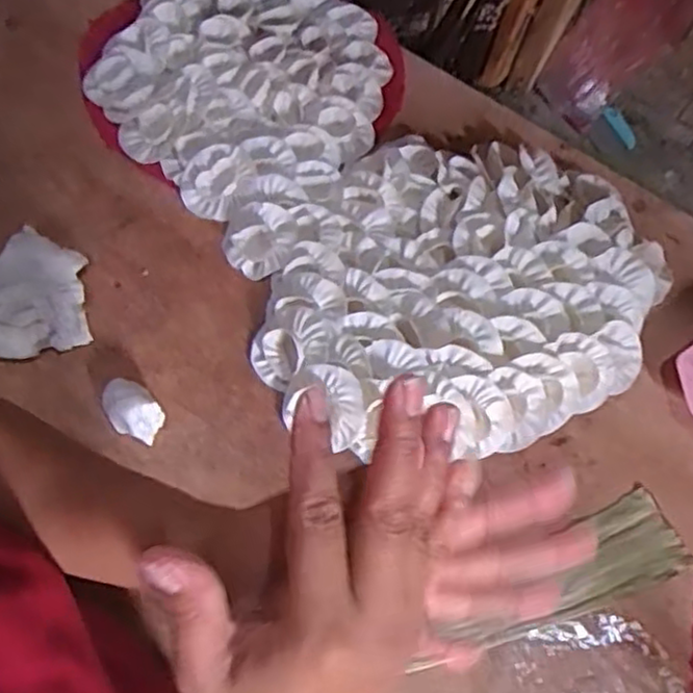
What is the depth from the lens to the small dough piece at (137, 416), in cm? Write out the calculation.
Edges: (101, 392), (162, 427)
Physical span parallel to the image plane: about 5.8 cm
Span in the image = sqrt((162 - 101)^2 + (427 - 392)^2) = 70 px
Focal length: about 730 px
Distance from the camera = focal length * physical span / span in the image = 730 * 5.8 / 70 = 60.5 cm
